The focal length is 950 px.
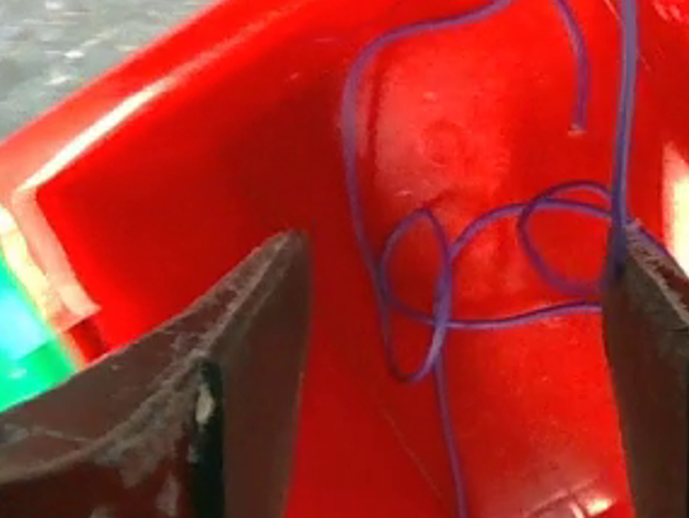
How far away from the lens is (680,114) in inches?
8.03

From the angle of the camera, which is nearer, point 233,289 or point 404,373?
point 233,289

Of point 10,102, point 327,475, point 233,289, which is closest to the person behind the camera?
point 233,289

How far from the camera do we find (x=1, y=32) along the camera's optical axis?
24.2 centimetres

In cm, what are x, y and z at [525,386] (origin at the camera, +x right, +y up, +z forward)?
(4.4, -3.0, 22.7)

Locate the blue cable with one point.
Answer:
(496,262)

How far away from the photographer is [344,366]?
235 mm

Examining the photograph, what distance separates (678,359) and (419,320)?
0.130 metres

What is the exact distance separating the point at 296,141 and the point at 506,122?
0.164 feet

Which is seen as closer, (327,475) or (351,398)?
(327,475)

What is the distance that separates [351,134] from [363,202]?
16 millimetres

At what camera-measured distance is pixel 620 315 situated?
0.451 feet

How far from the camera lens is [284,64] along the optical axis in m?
0.181

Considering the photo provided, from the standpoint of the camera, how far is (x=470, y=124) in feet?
0.709

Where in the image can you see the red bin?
(184, 165)

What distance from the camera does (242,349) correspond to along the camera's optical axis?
0.113m

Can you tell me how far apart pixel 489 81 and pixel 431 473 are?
0.316 ft

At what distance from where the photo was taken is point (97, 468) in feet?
0.236

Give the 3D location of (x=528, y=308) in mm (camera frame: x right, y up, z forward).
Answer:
(44, -12, 223)
